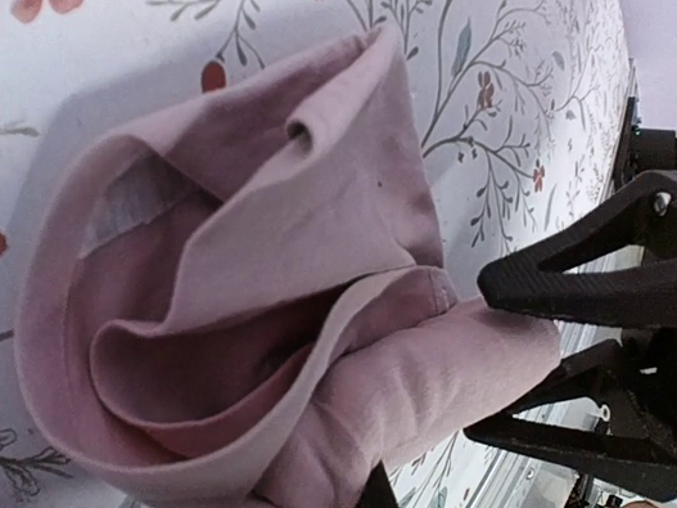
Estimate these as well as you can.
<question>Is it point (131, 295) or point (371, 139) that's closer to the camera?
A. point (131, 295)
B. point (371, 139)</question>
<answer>A.</answer>
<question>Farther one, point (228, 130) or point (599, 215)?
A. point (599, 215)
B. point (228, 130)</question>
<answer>A.</answer>
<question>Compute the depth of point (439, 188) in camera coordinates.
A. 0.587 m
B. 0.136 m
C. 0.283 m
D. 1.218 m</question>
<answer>B.</answer>
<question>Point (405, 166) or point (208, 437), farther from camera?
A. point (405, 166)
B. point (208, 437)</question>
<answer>A.</answer>
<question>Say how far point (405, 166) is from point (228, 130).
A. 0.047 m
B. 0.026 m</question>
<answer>A.</answer>
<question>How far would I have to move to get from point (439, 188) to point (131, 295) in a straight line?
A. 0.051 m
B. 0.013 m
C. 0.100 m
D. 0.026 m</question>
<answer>C.</answer>
